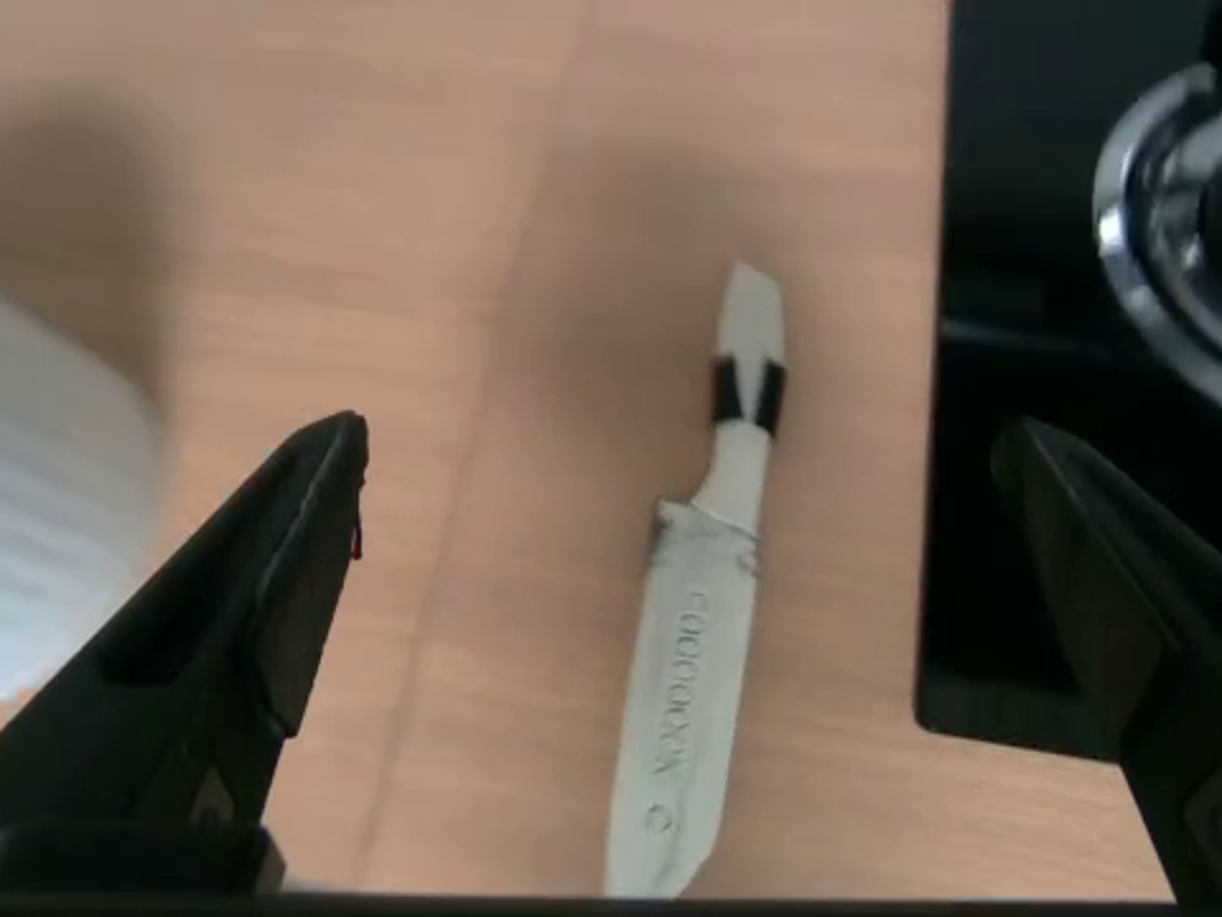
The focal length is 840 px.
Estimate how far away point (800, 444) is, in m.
0.382
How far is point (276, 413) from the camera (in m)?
0.403
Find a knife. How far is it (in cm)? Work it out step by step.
Location: (688, 666)
Endpoints: (649, 575), (754, 592)
Span in pixels = √((754 - 649)² + (592 - 575)²) = 106 px
Real span ≈ 4.3 cm
Distance = focal length × real span / span in pixels = 840 × 4.3 / 106 = 34.1 cm
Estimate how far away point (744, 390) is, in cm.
36.0
